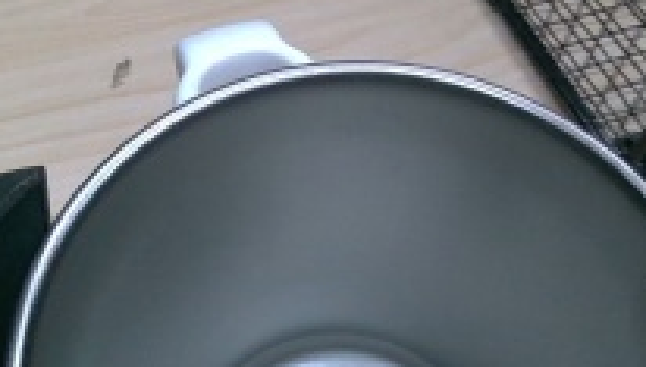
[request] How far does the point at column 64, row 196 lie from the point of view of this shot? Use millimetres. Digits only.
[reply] 225
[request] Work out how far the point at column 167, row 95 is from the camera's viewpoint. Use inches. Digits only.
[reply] 9.9
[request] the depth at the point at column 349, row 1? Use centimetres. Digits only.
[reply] 28.3
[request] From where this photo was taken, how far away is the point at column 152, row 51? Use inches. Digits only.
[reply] 10.4
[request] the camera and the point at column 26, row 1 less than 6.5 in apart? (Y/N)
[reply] N
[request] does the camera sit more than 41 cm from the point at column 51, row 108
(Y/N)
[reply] N
